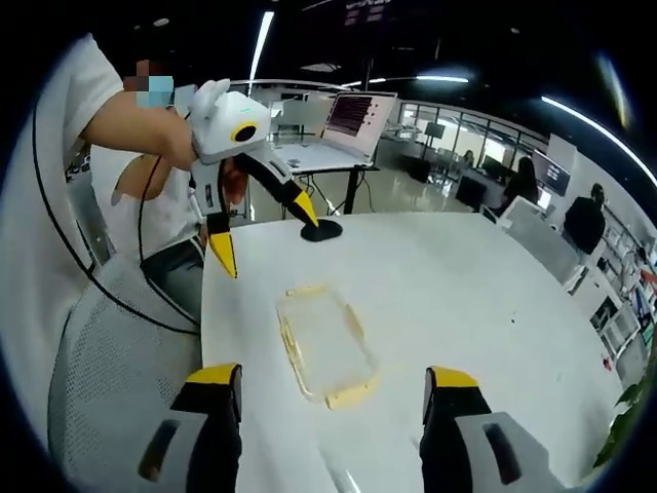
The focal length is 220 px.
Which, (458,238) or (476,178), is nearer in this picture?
(458,238)

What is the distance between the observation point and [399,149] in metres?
4.26

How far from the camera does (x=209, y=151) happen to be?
0.555 ft

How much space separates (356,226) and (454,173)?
190.05 inches

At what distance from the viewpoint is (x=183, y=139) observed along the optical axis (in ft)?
0.58

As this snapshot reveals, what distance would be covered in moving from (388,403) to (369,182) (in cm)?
361.0

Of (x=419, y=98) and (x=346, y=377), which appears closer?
(x=346, y=377)

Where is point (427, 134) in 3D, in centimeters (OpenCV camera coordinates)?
(196.5, -259.8, 347.6)

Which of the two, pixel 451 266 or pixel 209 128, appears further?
pixel 451 266

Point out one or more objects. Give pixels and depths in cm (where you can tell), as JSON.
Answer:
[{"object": "container", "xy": [326, 342], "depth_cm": 29.4}, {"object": "dark computer mouse", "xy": [321, 230]}]

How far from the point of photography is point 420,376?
0.26 metres

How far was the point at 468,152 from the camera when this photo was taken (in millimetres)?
3638

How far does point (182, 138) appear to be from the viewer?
0.578ft

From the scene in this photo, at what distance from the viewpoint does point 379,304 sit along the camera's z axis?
14.30 inches

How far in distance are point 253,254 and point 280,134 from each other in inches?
222.05

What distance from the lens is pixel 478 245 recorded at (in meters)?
0.60

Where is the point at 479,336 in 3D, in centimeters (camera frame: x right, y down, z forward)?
(28.1, 13.7, 31.8)

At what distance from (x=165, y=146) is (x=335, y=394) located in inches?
14.71
